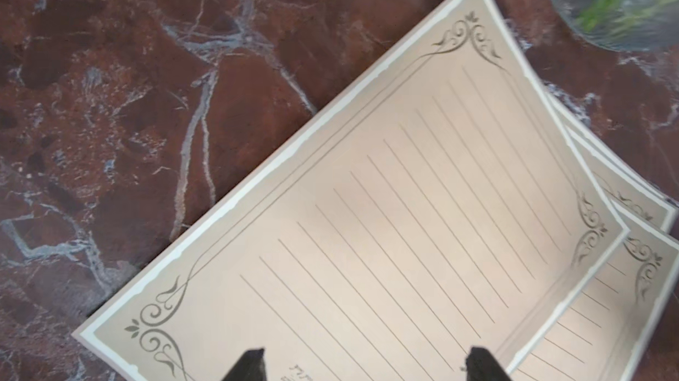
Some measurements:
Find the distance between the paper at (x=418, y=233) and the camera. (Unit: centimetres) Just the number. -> 20.5
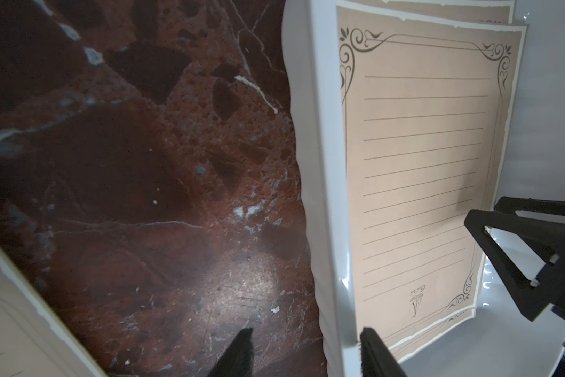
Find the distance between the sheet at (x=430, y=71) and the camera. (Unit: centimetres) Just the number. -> 16.7
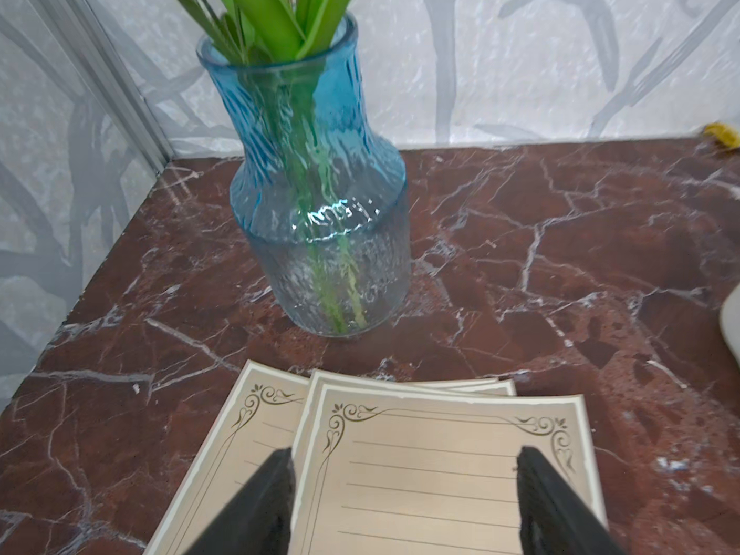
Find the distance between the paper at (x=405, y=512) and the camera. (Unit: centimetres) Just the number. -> 21.7
